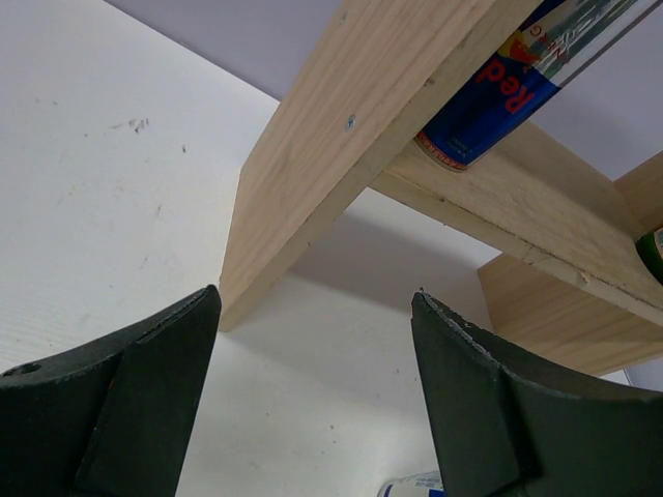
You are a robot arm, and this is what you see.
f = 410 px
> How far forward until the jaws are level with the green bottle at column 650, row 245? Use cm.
15.7
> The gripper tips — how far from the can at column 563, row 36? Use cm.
16.4
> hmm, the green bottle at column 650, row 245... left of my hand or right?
right
